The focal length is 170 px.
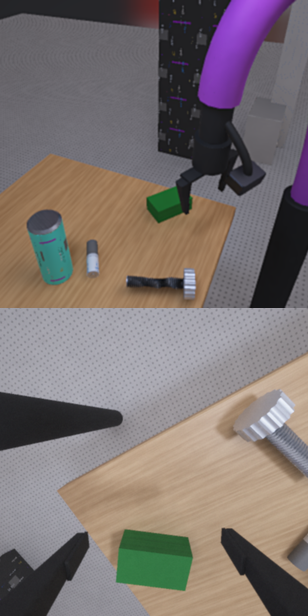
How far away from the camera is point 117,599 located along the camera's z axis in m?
1.318

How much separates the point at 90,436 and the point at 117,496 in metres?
0.871

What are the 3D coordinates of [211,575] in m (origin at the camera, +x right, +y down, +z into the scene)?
(0.082, 0.161, 0.236)

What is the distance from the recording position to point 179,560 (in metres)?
0.190

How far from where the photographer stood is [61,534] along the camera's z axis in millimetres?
1177

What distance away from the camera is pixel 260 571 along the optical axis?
7.1 cm

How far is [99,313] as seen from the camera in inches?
32.91

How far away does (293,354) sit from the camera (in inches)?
33.52

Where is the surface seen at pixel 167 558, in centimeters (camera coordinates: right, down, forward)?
(1.6, 11.0, 18.9)

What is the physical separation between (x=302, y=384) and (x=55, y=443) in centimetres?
112.2

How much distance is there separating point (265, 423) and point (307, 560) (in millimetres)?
189

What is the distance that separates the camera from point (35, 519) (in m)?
1.151

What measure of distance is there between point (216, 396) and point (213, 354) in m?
0.204

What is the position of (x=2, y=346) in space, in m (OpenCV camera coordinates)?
(-0.789, -0.599, 0.888)

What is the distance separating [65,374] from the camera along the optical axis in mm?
912

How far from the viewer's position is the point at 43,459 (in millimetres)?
1040

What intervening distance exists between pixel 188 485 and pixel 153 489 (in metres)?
0.043
